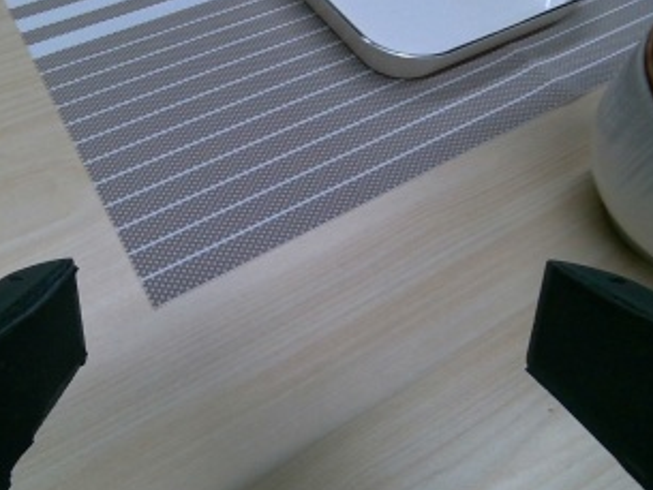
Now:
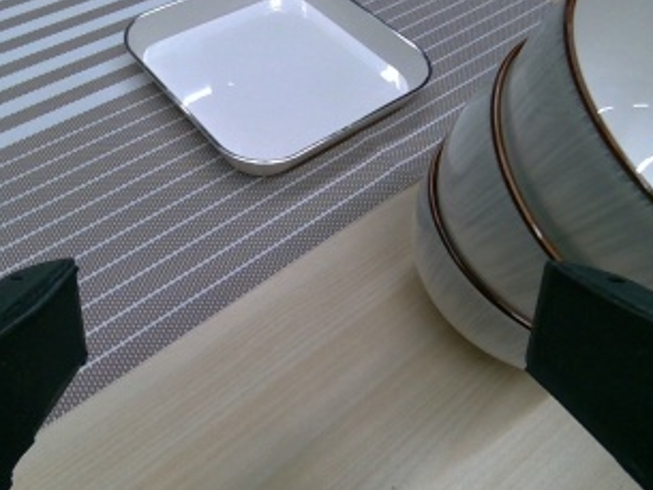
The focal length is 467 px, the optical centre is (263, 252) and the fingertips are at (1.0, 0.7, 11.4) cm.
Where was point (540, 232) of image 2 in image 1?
out of view
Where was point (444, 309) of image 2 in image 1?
[629, 220]
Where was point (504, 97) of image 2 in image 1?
out of view
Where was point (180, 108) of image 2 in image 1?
[313, 4]
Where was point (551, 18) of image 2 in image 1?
out of view
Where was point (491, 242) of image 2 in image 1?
out of view
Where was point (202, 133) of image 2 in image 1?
[335, 30]
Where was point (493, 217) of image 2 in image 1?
out of view
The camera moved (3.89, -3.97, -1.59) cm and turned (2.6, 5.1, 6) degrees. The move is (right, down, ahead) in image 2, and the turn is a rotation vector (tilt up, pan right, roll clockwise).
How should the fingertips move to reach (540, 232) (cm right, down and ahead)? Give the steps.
In image 1: out of view, so can't triangulate
Estimated depth ≈ 13.0 cm
Right of the camera = (x - centre x) · depth / focal length = (540 - 263) · 13.0 / 467 = 7.7 cm
Down from the camera = (y - centre y) · depth / focal length = (232 - 252) · 13.0 / 467 = -0.6 cm
From the fingertips = (right, down, depth) - fingertips = (7.7, -0.6, 13.0) - (1.0, 0.7, 11.4) = (6.7, -1.3, 1.6) cm
Is that point where the fingertips would close? no
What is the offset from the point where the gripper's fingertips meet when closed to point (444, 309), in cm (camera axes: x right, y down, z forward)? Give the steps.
In image 1: (629, 220)
Lens distortion: small
Corrected for the turn = (629, 220) rotated by (-2.6, -5.1, -6) degrees = (561, 209)
Disparity in x = 561 - 444 = 117 px
Pixels from centre = 561 - 263 = 298 px
Depth = (focal length · move right - pixels from centre · move ahead) / disparity = (467 · 3.89 - 298 · (-1.59)) / 117 = (1816.63 - (-473.82)) / 117 = 2290.45 / 117 = 19.6 cm
Right of the camera = (x - centre x) · depth / focal length = (444 - 263) · 19.6 / 467 = 7.6 cm
Down from the camera = (y - centre y) · depth / focal length = (309 - 252) · 19.6 / 467 = 2.4 cm
From the fingertips = (right, down, depth) - fingertips = (7.6, 2.4, 19.6) - (1.0, 0.7, 11.4) = (6.6, 1.7, 8.2) cm
Is that point where the fingertips would close? no
